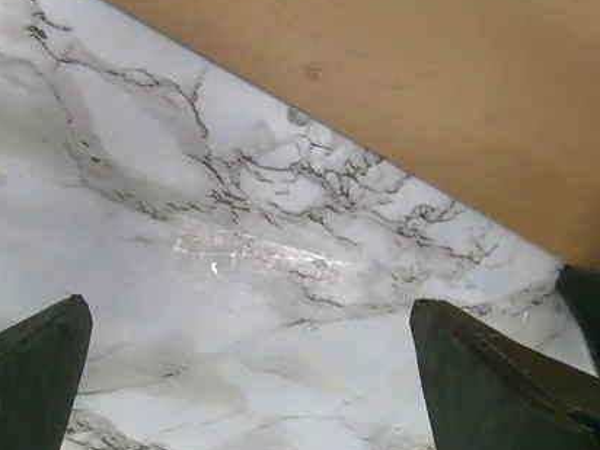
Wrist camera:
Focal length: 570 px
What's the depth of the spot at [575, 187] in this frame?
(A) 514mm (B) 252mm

B

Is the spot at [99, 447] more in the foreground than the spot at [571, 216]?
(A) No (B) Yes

B

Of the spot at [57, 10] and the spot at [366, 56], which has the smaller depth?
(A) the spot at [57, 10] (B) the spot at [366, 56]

A

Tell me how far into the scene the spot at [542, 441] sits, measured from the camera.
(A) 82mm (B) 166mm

A

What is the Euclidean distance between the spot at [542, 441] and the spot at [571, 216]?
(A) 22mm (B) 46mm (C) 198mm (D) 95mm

C

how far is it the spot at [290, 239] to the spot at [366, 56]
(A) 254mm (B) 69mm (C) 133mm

B

